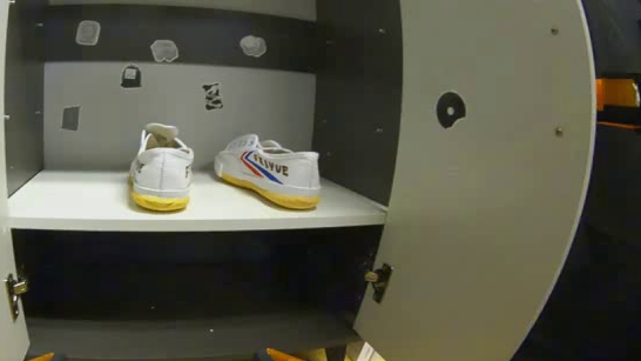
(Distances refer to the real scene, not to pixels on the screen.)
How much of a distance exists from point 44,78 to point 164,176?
1.123 feet

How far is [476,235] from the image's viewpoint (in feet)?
1.14

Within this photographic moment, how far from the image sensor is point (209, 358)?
399 millimetres

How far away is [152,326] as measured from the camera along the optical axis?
42.5cm

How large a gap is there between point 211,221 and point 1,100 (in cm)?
25.8

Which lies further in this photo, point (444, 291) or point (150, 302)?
point (150, 302)

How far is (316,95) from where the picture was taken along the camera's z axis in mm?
707

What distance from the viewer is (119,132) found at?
555 mm

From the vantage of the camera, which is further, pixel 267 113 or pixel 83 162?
pixel 267 113

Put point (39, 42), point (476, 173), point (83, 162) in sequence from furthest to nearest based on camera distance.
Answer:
point (83, 162), point (39, 42), point (476, 173)

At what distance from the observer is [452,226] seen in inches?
14.81

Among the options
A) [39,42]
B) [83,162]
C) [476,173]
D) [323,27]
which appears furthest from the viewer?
[323,27]

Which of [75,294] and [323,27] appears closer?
[75,294]

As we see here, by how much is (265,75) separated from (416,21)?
334mm

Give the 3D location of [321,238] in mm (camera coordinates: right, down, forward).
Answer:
(4, 110, 642)

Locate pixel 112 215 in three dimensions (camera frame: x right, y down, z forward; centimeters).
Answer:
(-21.0, 4.2, 33.8)

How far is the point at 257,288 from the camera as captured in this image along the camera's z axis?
1.926 feet

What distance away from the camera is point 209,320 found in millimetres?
473

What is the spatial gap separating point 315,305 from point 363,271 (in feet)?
0.37

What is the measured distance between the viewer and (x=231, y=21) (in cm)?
61.0

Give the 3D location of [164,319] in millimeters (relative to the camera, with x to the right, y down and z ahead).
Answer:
(-197, 218, 448)

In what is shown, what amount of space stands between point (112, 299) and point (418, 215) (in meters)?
0.44

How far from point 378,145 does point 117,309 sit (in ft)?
1.47
